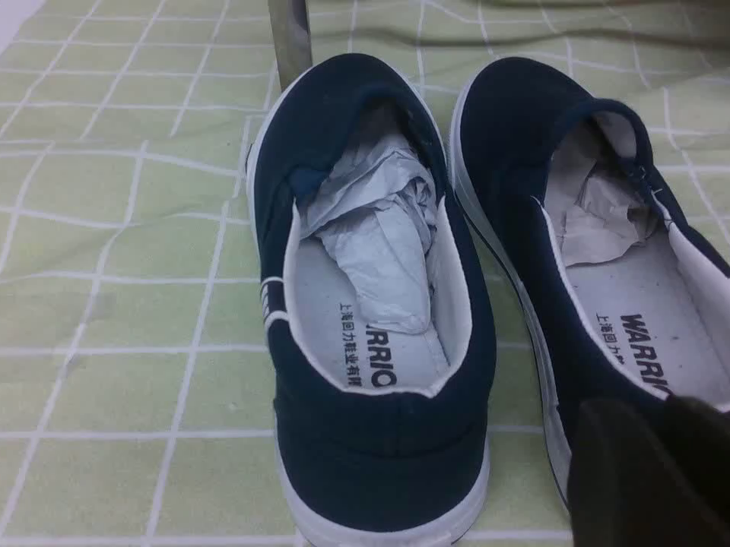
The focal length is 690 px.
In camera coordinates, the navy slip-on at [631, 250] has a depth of 0.293 metres.
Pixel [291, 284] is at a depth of 0.213 metres.
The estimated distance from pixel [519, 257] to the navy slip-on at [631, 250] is 0.066 metres.
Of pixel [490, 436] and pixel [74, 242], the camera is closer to pixel [490, 436].
